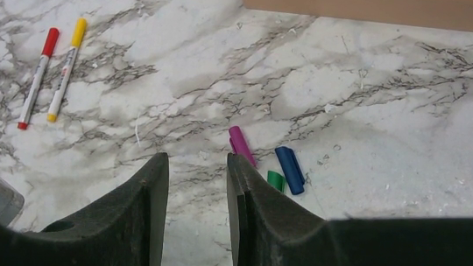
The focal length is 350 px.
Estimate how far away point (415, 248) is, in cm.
3.3
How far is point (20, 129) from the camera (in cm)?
42.6
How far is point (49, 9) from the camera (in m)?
0.494
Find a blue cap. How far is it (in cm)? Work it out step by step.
Position in the image: (285, 153)
Edges: (282, 146), (300, 193)
Apparent span = √((300 − 282)² + (193 − 146)²) = 50 px
Physical span ≈ 4.1 cm
Depth = focal length × physical span ÷ apparent span = 350 × 4.1 ÷ 50 = 28.7 cm
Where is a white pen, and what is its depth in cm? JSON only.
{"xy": [82, 24], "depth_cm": 44.4}
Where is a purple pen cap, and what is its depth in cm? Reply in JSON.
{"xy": [240, 147], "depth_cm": 30.8}
